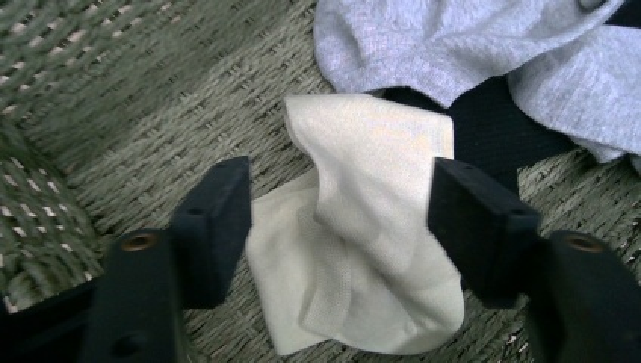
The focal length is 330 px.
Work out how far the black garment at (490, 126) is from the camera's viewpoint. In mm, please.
169 mm
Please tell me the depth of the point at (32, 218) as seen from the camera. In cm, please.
13.2 cm
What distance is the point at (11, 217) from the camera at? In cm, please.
12.4 cm
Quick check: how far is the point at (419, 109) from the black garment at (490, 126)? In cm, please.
4.2 cm
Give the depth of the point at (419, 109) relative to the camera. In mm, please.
159 mm
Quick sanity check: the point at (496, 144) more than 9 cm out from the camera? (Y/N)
Y
